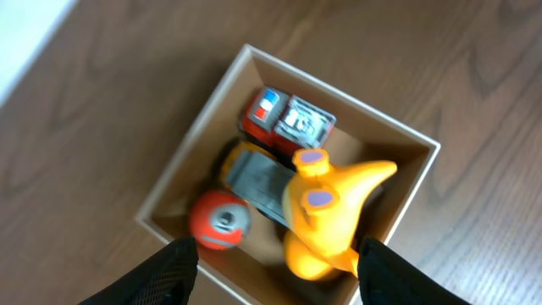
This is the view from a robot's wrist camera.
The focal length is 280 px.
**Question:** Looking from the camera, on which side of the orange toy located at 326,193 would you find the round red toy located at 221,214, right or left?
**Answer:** Left

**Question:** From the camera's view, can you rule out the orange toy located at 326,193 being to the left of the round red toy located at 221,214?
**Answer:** Yes

